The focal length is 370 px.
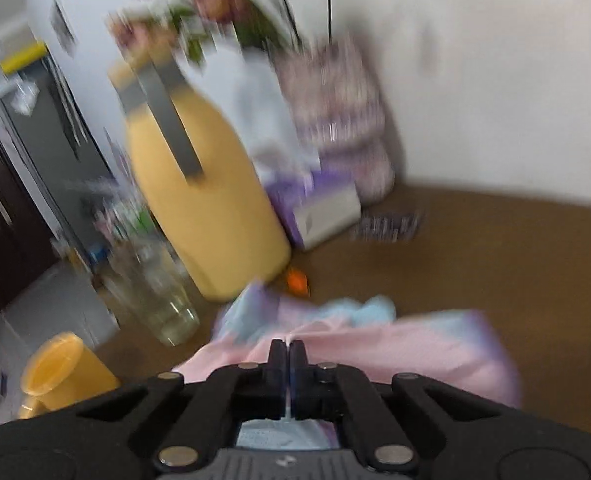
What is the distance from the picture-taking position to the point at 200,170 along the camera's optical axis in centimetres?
36.7

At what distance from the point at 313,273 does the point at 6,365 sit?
10.744 feet

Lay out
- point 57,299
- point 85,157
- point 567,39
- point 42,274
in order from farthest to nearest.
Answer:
point 42,274
point 57,299
point 85,157
point 567,39

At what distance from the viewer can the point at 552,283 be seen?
0.274 meters

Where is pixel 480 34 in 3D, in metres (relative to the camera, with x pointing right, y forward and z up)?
(0.224, 0.351, 0.252)

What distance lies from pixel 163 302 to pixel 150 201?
0.397ft

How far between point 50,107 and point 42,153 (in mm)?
358

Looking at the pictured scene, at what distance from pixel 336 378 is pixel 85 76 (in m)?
2.196

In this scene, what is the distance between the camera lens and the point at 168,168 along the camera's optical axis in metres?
0.375

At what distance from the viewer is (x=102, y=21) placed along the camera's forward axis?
1106 mm

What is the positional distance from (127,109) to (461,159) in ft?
1.469

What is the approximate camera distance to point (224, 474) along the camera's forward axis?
48mm

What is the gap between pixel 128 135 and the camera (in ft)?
1.304

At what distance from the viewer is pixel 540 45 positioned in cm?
30.1

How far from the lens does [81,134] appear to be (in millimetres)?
2321

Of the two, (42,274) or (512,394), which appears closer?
(512,394)

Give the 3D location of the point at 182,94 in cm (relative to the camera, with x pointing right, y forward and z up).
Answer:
(-12.2, 36.2, 15.9)

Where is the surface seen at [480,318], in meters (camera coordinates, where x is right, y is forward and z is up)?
(0.160, 0.281, -0.066)

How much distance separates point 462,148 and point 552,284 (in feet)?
0.855

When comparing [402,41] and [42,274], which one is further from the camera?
[42,274]

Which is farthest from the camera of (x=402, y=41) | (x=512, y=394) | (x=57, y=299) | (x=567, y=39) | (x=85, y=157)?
(x=57, y=299)

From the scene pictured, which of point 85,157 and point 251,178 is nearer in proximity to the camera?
point 251,178

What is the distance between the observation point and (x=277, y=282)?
448 millimetres
